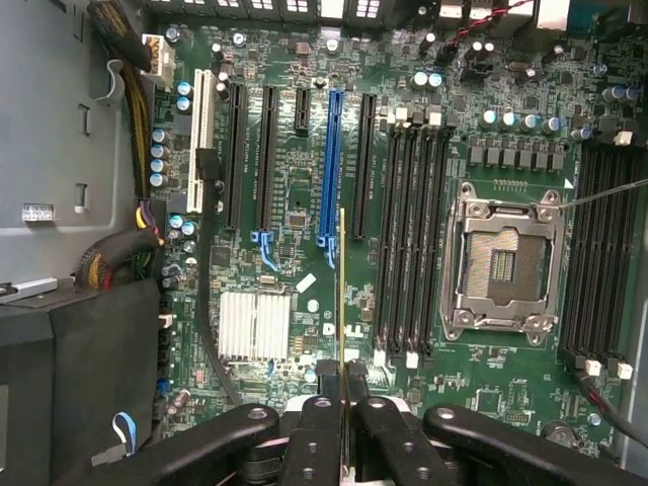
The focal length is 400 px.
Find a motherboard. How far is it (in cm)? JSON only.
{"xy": [403, 164], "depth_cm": 25.4}
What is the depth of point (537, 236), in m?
0.255
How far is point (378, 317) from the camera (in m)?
0.260
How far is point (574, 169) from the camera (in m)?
0.257
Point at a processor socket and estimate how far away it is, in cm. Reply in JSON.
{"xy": [502, 245], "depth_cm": 25.6}
